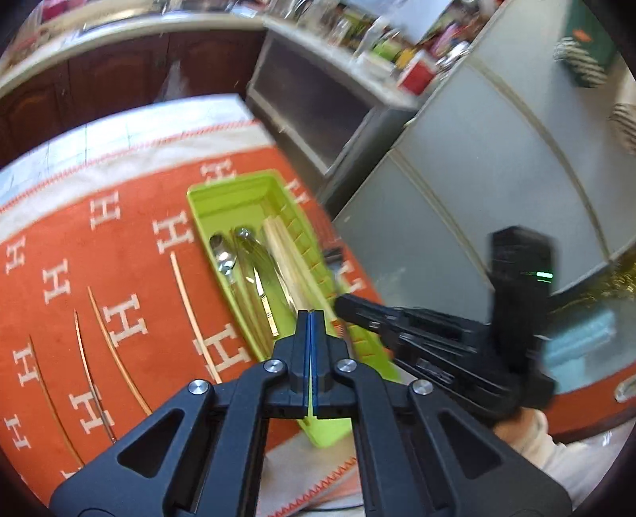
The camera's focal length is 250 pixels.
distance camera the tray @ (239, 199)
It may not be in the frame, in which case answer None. Around 30.8cm.
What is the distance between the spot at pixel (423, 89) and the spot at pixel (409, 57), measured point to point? approx 18.6cm
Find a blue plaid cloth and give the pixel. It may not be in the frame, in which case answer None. None
